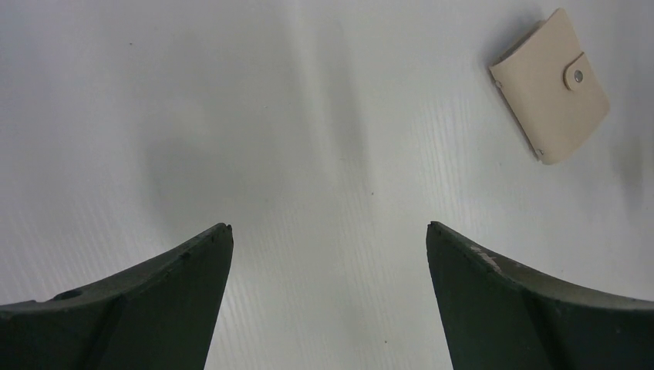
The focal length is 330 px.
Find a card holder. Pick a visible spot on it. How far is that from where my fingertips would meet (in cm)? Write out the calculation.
Where the fingertips would meet: at (327, 227), depth ~ 14.9 cm
Card holder: at (546, 80), depth ~ 26.4 cm
Forward = object depth - fingertip depth = 26.4 - 14.9 = 11.5 cm
Right of the fingertips ~ 17.3 cm
Down from the fingertips ~ -10.3 cm
Total distance = sqrt(forward**2 + right**2 + down**2) = sqrt(11.5**2 + 17.3**2 + (-10.3)**2) = 23.2 cm
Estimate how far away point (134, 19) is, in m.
0.194
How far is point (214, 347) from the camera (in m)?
0.232
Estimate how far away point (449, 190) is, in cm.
27.8
